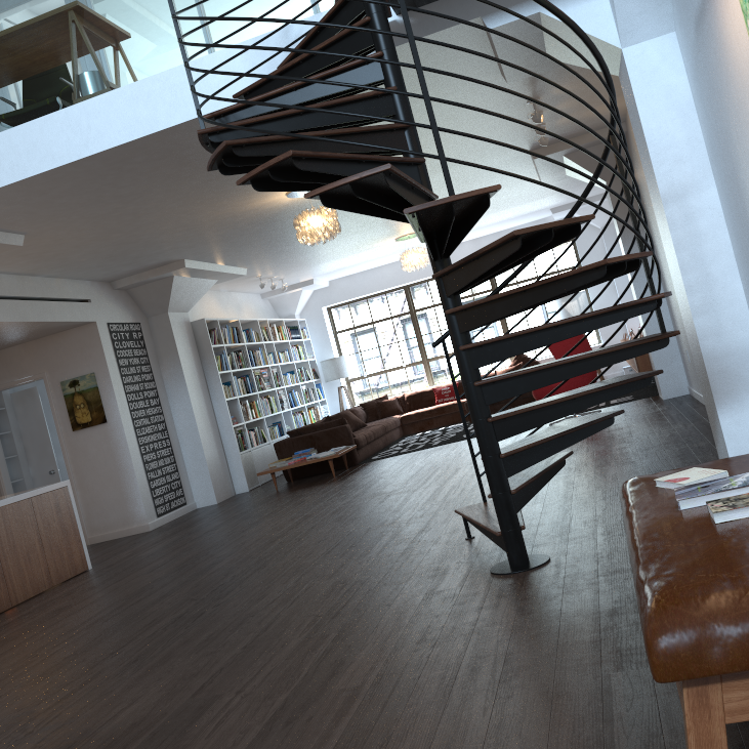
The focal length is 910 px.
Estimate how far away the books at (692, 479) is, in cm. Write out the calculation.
Edges: (656, 486), (726, 470)
True size ≈ 24.7 cm
Size in pixels = √((726 − 656)² + (486 − 470)²) = 72 px
Depth = focal length × true size / size in pixels = 910 × 24.7 / 72 = 312.2 cm
